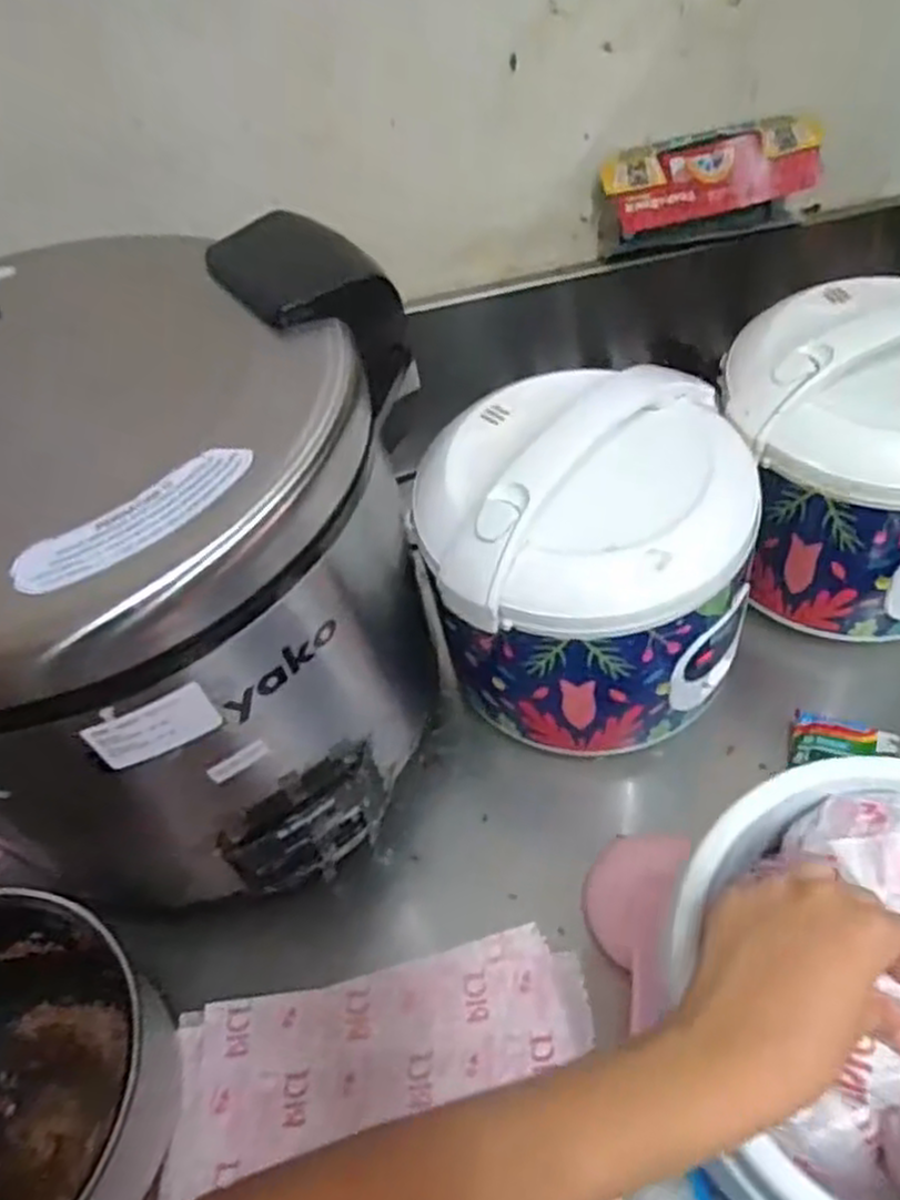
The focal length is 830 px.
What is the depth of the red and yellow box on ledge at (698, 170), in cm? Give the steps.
Edges: (601, 198), (822, 142)
Physical size ≈ 20.7 cm
Apparent size = √((822 - 601)² + (198 - 142)²) = 228 px
Distance from the camera = focal length × physical size / apparent size = 830 × 20.7 / 228 = 75.4 cm
